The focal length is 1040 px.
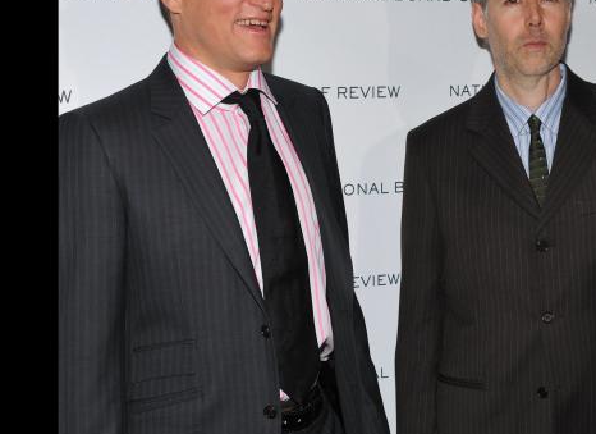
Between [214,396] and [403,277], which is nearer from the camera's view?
[214,396]

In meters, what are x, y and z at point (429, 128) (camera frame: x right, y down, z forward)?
(0.33, -0.22, 2.65)

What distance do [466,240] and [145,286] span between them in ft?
2.65

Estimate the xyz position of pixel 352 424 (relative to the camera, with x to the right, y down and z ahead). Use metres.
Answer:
(0.12, 0.46, 2.29)

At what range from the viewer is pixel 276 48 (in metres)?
2.97

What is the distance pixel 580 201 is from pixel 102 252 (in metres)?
1.11

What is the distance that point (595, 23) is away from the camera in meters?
3.29

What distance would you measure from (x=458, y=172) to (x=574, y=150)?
0.93ft

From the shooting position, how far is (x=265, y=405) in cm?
211

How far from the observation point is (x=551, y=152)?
252 centimetres

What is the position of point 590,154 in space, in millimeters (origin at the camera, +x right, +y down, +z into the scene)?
(695, -151, 2446)

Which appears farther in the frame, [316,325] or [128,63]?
[128,63]

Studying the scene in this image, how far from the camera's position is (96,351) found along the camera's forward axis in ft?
6.61

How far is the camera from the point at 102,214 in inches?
81.2

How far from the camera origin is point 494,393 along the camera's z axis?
2445mm

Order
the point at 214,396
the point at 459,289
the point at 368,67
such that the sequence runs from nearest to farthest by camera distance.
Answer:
1. the point at 214,396
2. the point at 459,289
3. the point at 368,67

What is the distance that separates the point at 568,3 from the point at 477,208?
0.57 m

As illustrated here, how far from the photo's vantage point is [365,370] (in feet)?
7.74

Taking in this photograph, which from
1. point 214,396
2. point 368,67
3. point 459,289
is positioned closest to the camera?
point 214,396

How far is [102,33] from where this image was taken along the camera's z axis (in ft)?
9.20

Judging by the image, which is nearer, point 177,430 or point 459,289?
point 177,430

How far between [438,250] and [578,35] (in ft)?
3.67

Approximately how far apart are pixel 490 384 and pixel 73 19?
4.63ft
